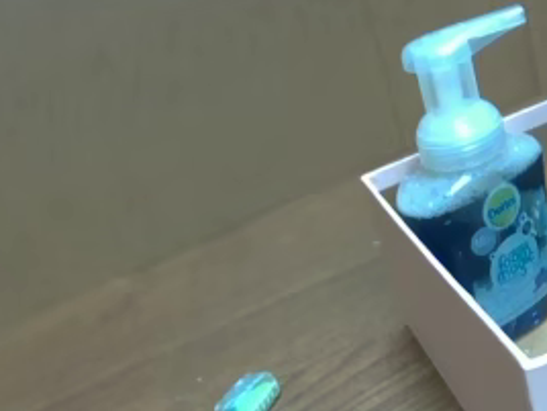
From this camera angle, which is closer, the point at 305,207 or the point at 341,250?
the point at 341,250

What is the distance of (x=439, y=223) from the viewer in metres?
0.326

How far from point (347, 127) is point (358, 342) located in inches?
10.69

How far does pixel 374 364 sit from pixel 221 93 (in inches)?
11.83

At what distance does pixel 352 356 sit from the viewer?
395 millimetres

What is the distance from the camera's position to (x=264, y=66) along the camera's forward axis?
59.0 cm

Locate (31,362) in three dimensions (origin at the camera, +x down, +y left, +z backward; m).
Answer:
(0.129, 0.198, -0.537)

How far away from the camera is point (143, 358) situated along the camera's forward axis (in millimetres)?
480

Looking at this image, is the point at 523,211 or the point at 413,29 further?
the point at 413,29

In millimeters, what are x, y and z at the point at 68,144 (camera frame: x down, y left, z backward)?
(-51, 173, -575)

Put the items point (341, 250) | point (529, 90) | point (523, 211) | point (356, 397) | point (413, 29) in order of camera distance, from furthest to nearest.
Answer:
point (529, 90) > point (413, 29) > point (341, 250) > point (356, 397) > point (523, 211)

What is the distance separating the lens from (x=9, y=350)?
0.570m

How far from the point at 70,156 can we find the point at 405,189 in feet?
1.102

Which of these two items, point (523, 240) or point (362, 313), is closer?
point (523, 240)

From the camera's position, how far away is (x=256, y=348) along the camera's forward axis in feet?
1.442

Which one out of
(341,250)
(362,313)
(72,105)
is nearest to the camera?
(362,313)

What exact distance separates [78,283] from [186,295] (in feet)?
0.435

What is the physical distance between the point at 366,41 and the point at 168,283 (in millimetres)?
275

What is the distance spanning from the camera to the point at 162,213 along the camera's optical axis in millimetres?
615

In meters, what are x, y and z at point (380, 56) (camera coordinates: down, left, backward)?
(-0.133, -0.097, -0.610)

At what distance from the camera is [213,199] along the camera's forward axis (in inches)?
24.43

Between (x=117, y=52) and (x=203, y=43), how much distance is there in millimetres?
71

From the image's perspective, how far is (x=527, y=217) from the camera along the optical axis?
339mm
